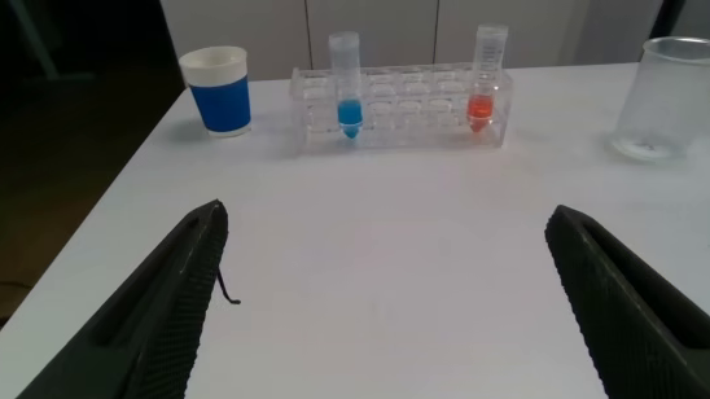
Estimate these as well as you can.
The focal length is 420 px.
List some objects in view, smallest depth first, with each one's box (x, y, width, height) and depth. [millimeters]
tube with red liquid: [466, 25, 42, 107], 416 mm
tube with blue liquid: [329, 32, 34, 107], 430 mm
clear plastic tube rack: [290, 63, 223, 90], 458 mm
blue and white paper cup: [179, 47, 71, 90], 469 mm

